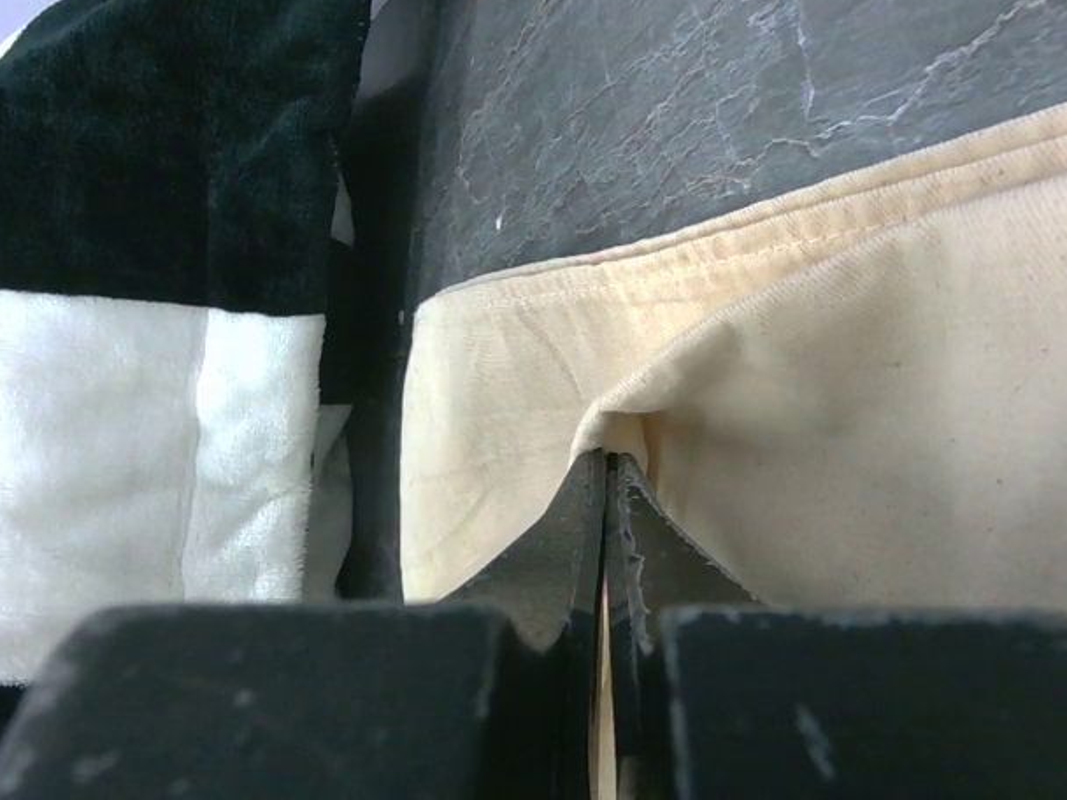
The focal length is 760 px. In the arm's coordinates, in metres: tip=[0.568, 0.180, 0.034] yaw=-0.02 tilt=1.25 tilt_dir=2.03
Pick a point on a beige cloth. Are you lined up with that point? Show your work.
Beige cloth: at (971, 378)
Going straight down, the gripper lands at: (681, 467)
Offset right in the image ≈ 0.066 m
Offset up in the image ≈ 0.012 m
Image right, in the arm's axes = (cos(yaw), sin(yaw)) = (cos(-0.02), sin(-0.02)) = (1.000, -0.020)
Image up, in the arm's axes = (-sin(yaw), cos(yaw)) = (0.020, 1.000)
Move = offset right × image right + offset up × image up = 0.066 × (1.000, -0.020) + 0.012 × (0.020, 1.000) = (0.066, 0.011) m
Target = tip + move = (0.568, 0.180) + (0.066, 0.011) = (0.634, 0.191) m
Length of the move = √(0.066² + 0.011²) = 0.067 m
Lined up (within 0.02 m)? 0.067 ≥ 0.02, so no
